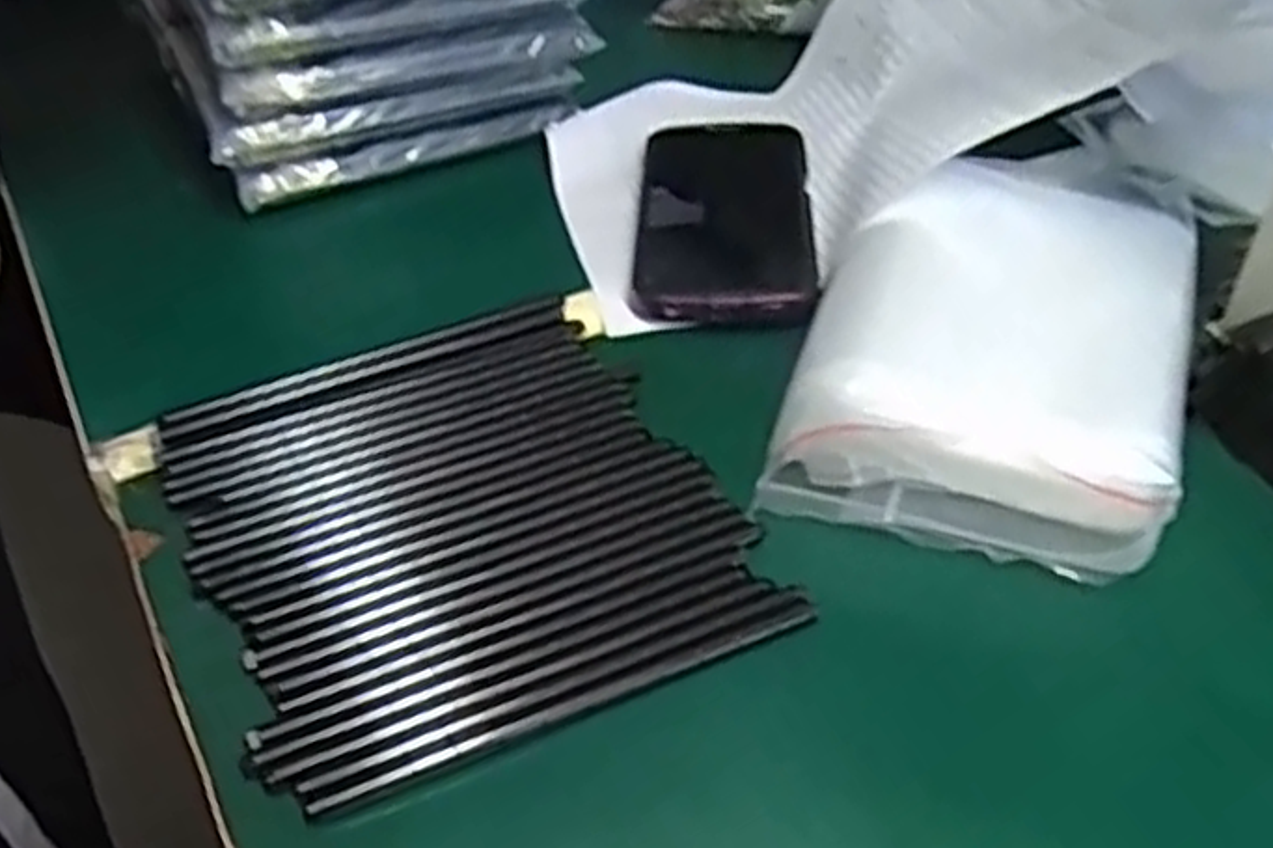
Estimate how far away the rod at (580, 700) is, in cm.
38.3
